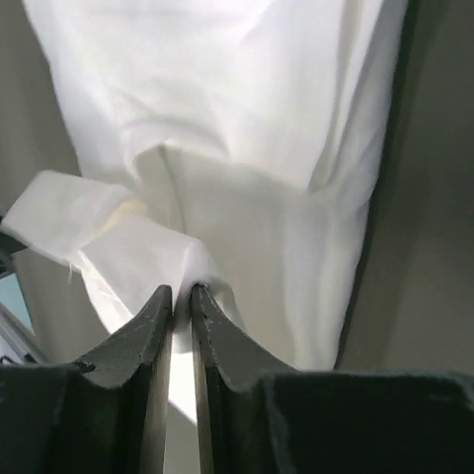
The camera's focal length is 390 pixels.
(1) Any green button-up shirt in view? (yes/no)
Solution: No.
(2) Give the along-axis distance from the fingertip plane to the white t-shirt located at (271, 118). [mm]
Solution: 66
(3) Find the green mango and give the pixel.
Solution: Green mango not found.
